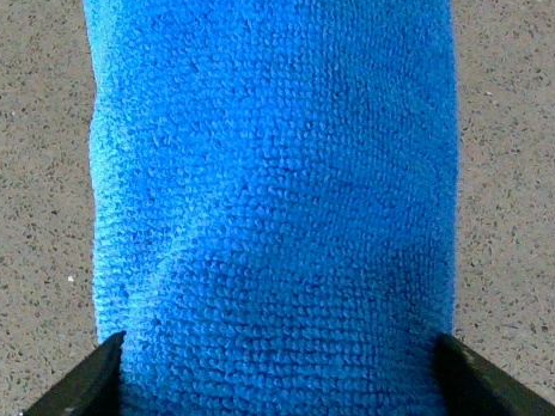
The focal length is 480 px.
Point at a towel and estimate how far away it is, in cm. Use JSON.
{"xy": [274, 158], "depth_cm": 9.0}
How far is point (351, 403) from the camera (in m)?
0.080
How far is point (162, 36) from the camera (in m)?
0.103
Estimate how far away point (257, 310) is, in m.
0.082
